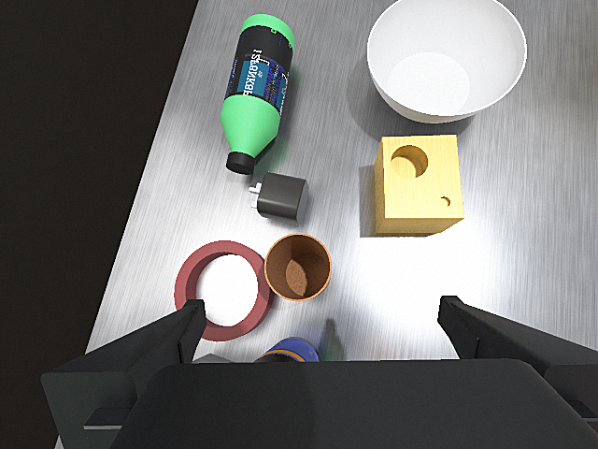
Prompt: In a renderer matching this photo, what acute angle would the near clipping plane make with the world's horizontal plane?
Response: 15°

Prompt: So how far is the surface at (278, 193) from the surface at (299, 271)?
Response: 8.7 centimetres

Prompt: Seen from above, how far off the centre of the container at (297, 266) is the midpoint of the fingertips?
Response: 3.8 centimetres

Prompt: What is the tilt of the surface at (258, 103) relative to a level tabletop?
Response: 29°

